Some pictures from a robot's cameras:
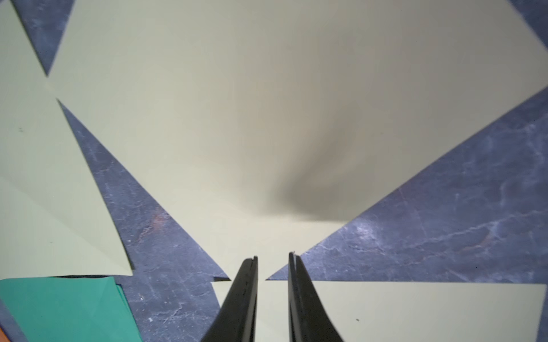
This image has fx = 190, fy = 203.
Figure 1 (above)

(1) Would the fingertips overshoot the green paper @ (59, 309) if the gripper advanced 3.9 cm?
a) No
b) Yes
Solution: a) No
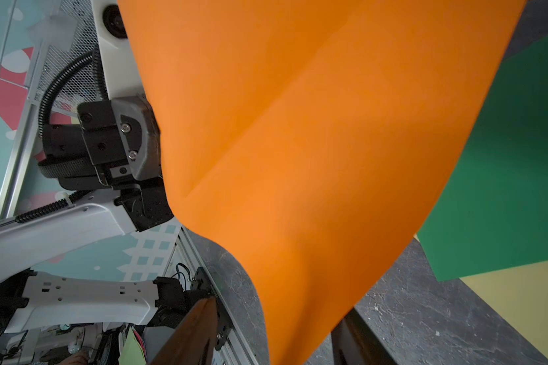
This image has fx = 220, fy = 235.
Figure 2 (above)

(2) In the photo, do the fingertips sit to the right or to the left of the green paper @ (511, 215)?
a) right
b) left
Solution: b) left
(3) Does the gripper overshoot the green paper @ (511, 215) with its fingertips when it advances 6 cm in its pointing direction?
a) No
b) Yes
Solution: a) No
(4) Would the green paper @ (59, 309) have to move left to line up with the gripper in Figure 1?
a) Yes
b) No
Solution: b) No
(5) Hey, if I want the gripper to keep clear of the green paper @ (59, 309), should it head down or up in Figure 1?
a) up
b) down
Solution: a) up
